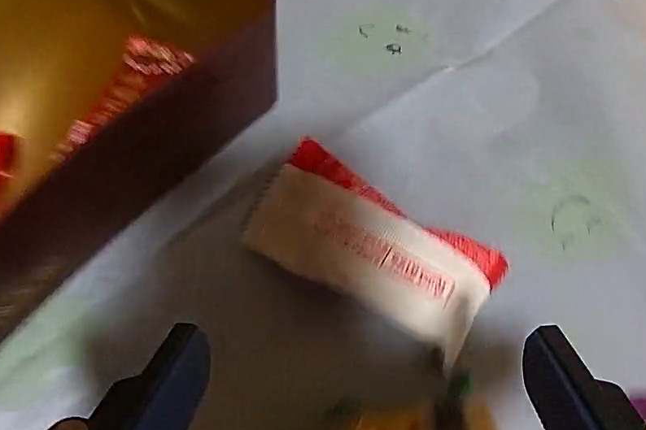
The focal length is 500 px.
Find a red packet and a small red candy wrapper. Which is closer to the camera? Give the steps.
Red packet: pixel (150, 64), depth ≈ 19.6 cm
Small red candy wrapper: pixel (321, 222), depth ≈ 17.4 cm
Depths: 17.4 < 19.6
Closer: small red candy wrapper
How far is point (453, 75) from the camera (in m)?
0.235
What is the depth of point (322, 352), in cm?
16.4
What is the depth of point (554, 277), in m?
0.190
